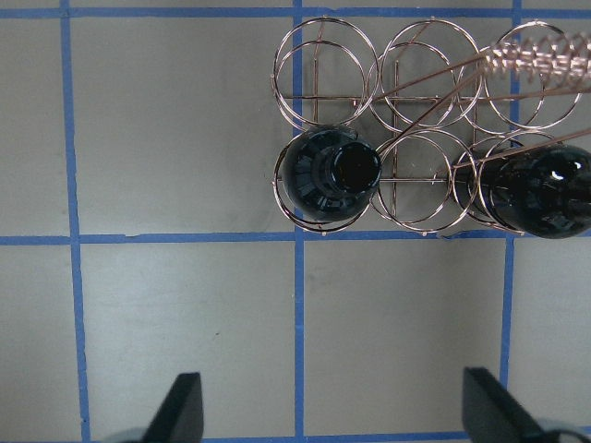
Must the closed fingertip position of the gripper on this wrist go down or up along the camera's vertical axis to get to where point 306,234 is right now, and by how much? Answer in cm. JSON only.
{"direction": "up", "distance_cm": 4.2}

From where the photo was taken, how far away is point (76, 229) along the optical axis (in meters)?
0.464

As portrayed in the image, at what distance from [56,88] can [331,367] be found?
42.8 centimetres

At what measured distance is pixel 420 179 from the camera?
0.466m

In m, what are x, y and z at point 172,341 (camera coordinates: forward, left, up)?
(0.479, 0.145, -0.137)

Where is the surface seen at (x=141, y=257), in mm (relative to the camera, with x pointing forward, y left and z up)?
(469, 175, -42)

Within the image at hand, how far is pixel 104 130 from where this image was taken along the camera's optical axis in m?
0.455

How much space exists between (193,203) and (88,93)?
0.159 metres

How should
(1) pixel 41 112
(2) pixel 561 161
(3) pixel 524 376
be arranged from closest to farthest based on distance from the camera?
(2) pixel 561 161 < (1) pixel 41 112 < (3) pixel 524 376

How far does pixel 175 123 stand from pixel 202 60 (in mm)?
72

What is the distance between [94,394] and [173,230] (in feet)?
0.688

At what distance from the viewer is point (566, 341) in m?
0.494

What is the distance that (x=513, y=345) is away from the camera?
49.3cm

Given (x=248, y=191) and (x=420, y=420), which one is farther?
(x=420, y=420)

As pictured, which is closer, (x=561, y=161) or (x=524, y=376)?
(x=561, y=161)

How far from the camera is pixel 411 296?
1.585 ft

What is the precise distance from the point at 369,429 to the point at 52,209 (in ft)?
1.427

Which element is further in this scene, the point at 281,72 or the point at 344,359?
the point at 344,359

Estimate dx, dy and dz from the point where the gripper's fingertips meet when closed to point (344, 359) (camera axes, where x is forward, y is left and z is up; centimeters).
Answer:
(32.8, -4.0, -10.1)

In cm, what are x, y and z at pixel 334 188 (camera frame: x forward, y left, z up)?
(22.5, -1.8, 1.6)

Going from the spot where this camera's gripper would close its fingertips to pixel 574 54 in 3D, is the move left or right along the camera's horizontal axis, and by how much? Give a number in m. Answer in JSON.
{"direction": "right", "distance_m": 0.084}

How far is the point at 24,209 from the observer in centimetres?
46.0

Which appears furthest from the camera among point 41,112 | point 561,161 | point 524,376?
point 524,376

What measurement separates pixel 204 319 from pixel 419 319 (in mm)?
243

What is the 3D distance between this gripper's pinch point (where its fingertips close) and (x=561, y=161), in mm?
253

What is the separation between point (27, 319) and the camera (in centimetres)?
47.2

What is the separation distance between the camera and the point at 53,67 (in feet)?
1.465
